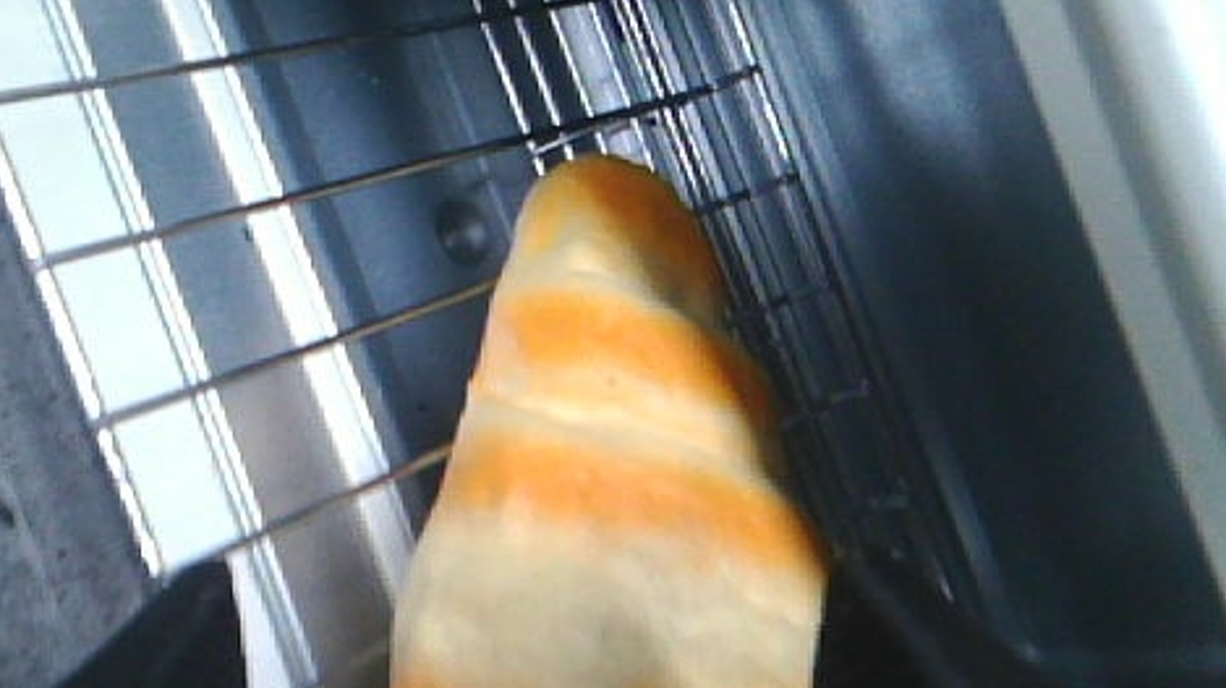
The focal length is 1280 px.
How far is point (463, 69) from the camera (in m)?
0.29
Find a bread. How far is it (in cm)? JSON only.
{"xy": [605, 629], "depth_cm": 17.0}
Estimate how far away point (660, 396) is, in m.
0.18
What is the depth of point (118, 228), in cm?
21.3
